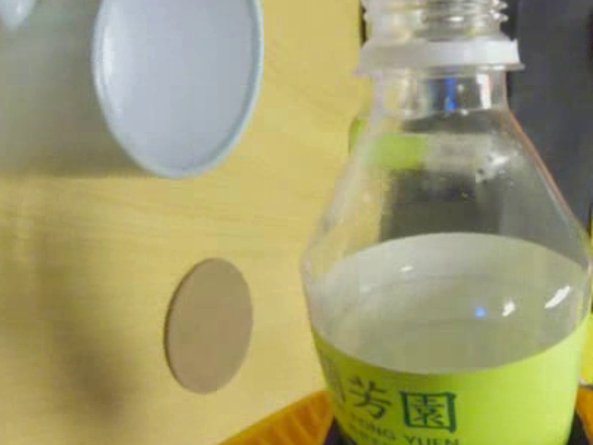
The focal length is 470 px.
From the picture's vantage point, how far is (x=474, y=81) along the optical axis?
0.083m

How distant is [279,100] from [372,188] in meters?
0.333

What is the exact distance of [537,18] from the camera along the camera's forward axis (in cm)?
65.6

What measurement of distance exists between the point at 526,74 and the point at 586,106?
11.9 cm

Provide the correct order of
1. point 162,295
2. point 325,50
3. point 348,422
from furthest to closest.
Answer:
point 325,50 → point 162,295 → point 348,422

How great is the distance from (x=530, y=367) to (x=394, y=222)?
0.137 ft

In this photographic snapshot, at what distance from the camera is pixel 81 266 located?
231 mm

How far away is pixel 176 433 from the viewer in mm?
294

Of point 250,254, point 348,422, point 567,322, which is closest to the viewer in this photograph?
point 567,322

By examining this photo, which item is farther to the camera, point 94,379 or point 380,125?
point 94,379

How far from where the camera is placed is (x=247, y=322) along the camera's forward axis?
0.389 m

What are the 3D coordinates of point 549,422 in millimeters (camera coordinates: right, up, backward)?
(52, -53, -86)

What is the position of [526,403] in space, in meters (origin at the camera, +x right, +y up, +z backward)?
(0.043, -0.043, -0.081)

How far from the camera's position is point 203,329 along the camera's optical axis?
33.0 cm

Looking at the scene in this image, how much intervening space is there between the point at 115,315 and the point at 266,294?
0.183 meters

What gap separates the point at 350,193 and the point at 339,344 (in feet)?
0.115

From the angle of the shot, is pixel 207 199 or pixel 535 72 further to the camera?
pixel 535 72

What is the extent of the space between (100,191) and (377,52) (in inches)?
7.90

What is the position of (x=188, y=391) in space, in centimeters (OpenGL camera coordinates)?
(-8.6, -13.3, -31.2)

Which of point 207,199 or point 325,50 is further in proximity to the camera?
point 325,50

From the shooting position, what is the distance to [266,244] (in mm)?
417

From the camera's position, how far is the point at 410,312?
83 millimetres

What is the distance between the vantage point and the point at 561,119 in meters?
0.650
